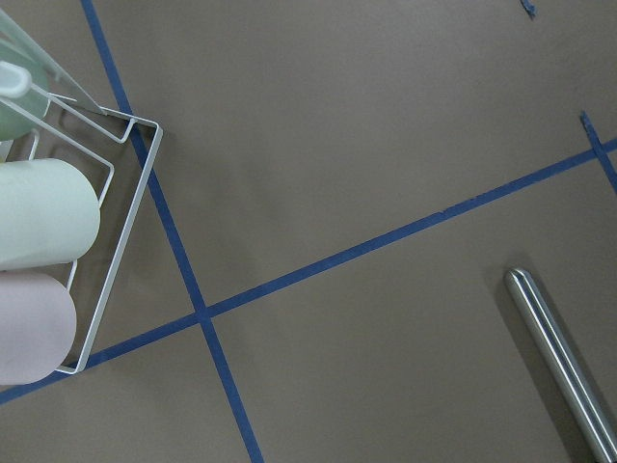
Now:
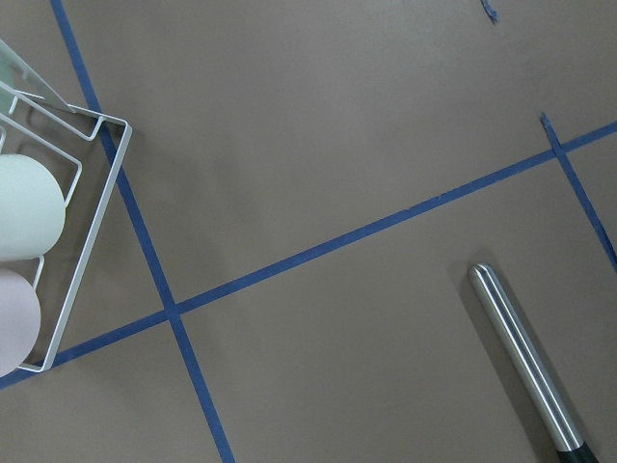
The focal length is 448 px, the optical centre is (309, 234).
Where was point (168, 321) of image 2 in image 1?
[199, 324]
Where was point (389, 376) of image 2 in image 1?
[422, 383]
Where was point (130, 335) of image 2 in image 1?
[161, 337]
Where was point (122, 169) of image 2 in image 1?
[154, 171]
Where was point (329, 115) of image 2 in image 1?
[360, 115]
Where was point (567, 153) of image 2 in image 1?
[608, 154]
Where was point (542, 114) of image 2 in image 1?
[582, 112]
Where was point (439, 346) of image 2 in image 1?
[473, 353]
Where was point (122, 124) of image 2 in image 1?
[153, 126]
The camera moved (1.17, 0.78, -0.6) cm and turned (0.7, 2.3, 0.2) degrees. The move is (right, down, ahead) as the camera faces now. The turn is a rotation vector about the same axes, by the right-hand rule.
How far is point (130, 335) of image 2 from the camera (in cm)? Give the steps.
Same point in image 1: (161, 337)
Lens distortion: small
Without the rotation = (161, 337) rotated by (-0.7, -2.3, -0.2) degrees = (141, 345)
Parallax in x = 141 - 130 = 11 px
Pixels from centre = 141 - 309 = -168 px
Depth = (focal length · move right - pixels from centre · move ahead) / parallax = (448 · 1.17 - (-168) · (-0.6)) / 11 = (524.16 - 100.8) / 11 = 423.36 / 11 = 38.5 cm
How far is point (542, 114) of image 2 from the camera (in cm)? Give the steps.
Same point in image 1: (582, 112)
Lens distortion: small
Without the rotation = (582, 112) rotated by (-0.7, -2.3, -0.2) degrees = (557, 120)
Parallax in x = 557 - 542 = 15 px
Pixels from centre = 557 - 309 = 248 px
Depth = (focal length · move right - pixels from centre · move ahead) / parallax = (448 · 1.17 - 248 · (-0.6)) / 15 = (524.16 - (-148.8)) / 15 = 672.96 / 15 = 44.9 cm
